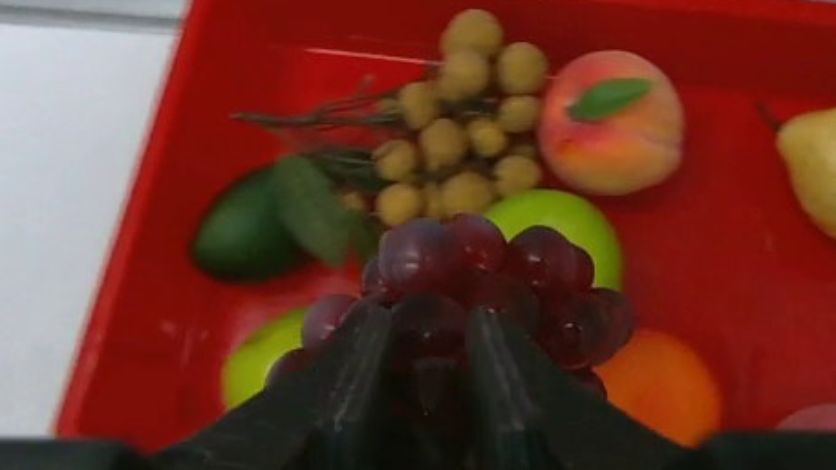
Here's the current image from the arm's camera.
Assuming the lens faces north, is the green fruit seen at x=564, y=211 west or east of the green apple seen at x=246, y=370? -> east
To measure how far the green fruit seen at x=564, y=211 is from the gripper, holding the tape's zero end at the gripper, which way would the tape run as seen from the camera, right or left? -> right
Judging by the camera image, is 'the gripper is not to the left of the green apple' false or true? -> true
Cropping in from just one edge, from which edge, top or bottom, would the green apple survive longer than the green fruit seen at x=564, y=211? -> top
